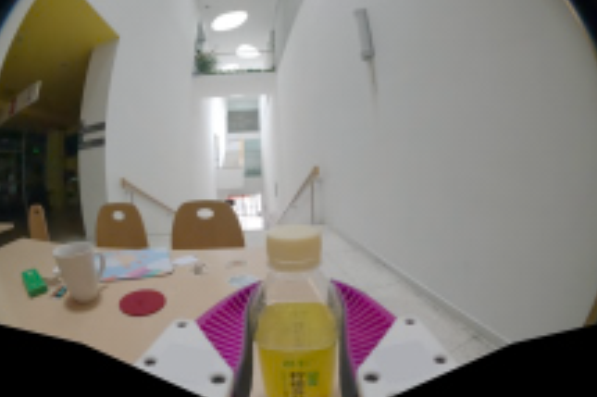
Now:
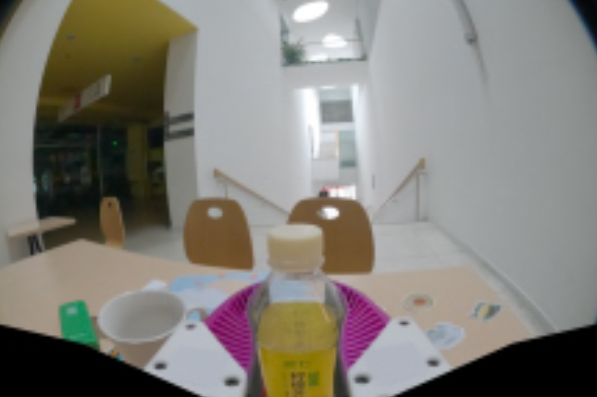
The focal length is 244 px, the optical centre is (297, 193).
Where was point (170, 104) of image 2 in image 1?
[86, 112]
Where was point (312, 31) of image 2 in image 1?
[227, 41]
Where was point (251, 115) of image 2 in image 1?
[158, 124]
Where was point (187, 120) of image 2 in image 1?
[100, 129]
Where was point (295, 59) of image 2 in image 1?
[207, 68]
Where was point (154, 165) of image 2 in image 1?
[68, 174]
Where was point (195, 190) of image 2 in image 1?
[105, 199]
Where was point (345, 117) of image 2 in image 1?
[251, 127]
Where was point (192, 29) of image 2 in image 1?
[114, 36]
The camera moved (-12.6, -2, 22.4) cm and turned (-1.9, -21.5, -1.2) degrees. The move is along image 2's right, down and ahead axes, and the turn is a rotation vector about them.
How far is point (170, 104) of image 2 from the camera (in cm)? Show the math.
Match in image 1: (86, 112)
Lens distortion: too large to triangulate
Depth by eye ~ 327.7 cm
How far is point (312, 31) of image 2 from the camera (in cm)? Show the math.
Match in image 1: (227, 41)
Lens distortion: too large to triangulate
Depth by eye ~ 622.8 cm
